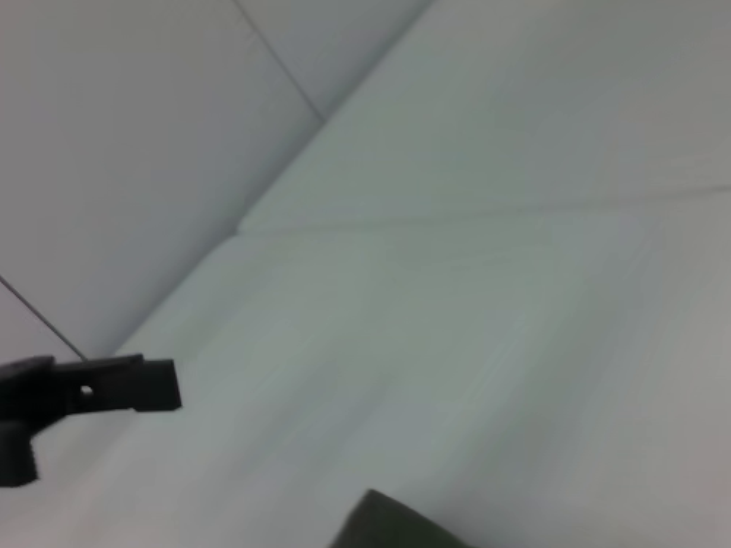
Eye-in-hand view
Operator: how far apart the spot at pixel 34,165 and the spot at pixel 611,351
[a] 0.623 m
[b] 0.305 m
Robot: [a]
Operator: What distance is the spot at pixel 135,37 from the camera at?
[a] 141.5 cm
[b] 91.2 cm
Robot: [b]
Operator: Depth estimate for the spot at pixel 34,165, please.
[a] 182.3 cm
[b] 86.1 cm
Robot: [b]
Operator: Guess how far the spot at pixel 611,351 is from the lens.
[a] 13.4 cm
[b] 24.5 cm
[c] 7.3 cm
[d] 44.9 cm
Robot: [d]
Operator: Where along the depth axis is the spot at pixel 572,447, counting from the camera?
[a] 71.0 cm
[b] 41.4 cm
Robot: [b]
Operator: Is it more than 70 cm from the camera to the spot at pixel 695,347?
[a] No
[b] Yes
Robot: [a]
